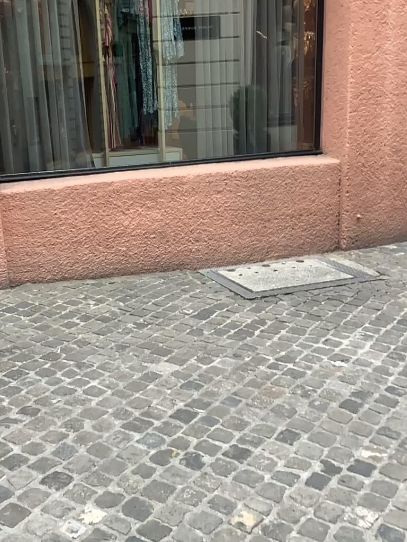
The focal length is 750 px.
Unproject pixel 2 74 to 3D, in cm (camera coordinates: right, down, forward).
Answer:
(-127, -124, 478)

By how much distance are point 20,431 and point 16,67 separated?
2.86m

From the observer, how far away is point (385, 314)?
4.08 metres

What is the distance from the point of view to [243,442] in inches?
110

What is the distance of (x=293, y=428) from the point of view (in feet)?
9.55

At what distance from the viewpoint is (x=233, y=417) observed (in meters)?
2.97

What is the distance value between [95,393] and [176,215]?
203 centimetres

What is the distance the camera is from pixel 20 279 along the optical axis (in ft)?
14.9

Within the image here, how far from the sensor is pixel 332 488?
254 cm

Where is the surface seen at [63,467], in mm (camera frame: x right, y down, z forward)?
(-487, 681, 2586)

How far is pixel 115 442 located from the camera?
2.75m

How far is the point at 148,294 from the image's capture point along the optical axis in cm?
434

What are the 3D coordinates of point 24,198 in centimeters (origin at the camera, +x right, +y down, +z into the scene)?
(-107, -43, 450)

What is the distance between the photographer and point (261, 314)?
13.2 ft
